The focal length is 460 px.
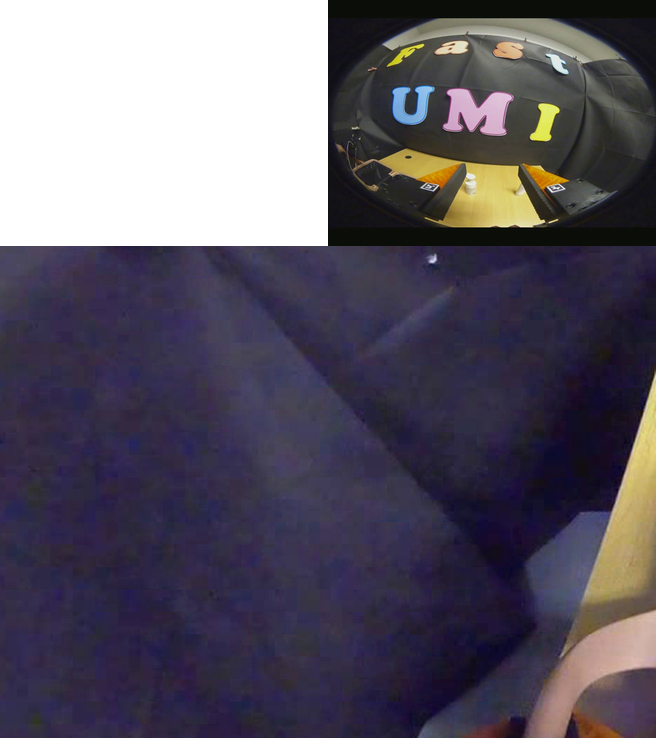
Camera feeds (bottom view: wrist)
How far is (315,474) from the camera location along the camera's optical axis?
1.517ft

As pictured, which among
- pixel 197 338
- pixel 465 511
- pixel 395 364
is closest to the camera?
pixel 197 338

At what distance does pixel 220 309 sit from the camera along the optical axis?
373 millimetres

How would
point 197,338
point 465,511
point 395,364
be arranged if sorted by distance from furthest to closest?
point 465,511
point 395,364
point 197,338

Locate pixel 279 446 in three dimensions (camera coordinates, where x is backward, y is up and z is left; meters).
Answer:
(-0.436, 0.047, 0.049)

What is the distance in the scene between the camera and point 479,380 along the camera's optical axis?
1.667 feet

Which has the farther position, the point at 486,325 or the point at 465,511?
the point at 465,511

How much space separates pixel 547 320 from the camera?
47.5 cm

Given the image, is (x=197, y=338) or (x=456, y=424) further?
(x=456, y=424)

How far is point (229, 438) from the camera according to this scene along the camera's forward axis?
41.5 cm

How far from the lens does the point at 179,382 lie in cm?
37.8

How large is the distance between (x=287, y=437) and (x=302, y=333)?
0.11 meters

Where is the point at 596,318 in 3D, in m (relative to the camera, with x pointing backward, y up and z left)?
(-0.470, 0.265, -0.313)

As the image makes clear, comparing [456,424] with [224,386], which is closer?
[224,386]

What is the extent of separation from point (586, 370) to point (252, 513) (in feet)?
1.53

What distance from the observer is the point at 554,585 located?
937mm

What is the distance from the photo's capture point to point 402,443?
0.52m

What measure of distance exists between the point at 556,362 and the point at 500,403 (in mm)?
99

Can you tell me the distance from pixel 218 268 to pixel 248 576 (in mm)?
337

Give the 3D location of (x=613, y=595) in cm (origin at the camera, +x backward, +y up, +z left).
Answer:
(-17.8, -5.7, -13.1)

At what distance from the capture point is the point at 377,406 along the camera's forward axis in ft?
1.59

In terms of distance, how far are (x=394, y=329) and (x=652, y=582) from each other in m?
0.38

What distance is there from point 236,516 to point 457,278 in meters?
0.35
